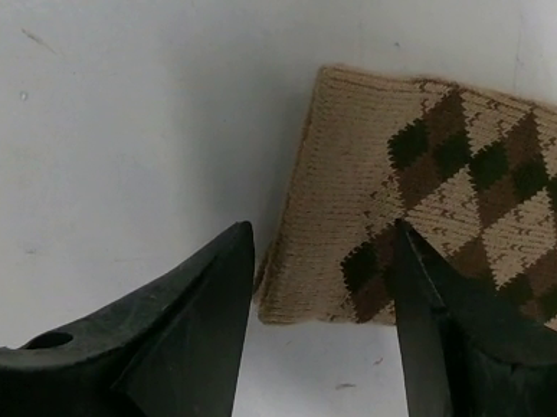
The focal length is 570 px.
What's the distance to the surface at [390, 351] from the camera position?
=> approx. 19.1 centimeters
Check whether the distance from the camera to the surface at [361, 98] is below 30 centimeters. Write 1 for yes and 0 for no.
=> 1
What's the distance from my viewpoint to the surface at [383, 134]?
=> approx. 14.7 centimeters
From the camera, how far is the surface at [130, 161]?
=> approx. 14.9 centimeters
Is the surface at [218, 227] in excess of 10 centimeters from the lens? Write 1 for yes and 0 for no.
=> 1
